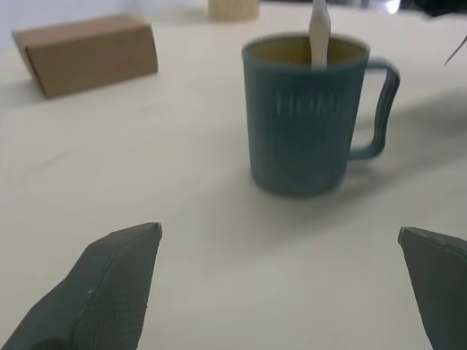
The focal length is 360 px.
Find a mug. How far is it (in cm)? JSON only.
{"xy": [302, 106], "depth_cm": 20.4}
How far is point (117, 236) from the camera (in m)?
0.08
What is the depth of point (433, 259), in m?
0.08
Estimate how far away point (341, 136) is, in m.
0.22
